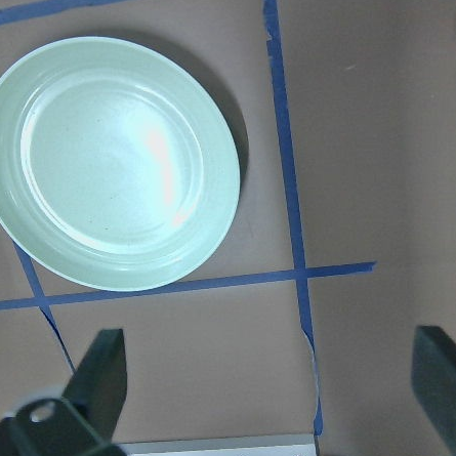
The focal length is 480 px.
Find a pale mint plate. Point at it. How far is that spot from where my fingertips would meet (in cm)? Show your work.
Where the fingertips would meet: pixel (267, 338), depth ≈ 15.9 cm
Pale mint plate: pixel (108, 162), depth ≈ 37.1 cm
Forward = object depth - fingertip depth = 37.1 - 15.9 = 21.2 cm
Right of the fingertips ≈ -10.8 cm
Down from the fingertips ≈ -8.5 cm
Straight-line distance = √(forward² + right² + down²) = √(21.2² + (-10.8)² + (-8.5)²) = 25.3 cm
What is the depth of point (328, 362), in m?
0.448
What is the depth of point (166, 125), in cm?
35.3
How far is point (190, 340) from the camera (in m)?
0.448
